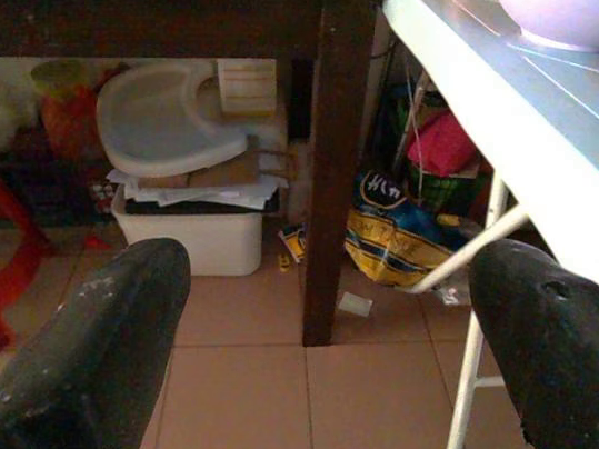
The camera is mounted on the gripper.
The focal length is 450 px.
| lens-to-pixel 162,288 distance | 8.4 centimeters. |
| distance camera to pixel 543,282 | 7.6 centimeters. |
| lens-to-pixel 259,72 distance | 95.2 centimeters. |
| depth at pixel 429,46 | 35.9 centimeters. |
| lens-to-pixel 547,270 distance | 7.9 centimeters. |
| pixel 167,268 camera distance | 8.8 centimeters. |
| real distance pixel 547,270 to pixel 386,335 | 88.1 centimeters. |
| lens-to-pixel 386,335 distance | 92.2 centimeters. |
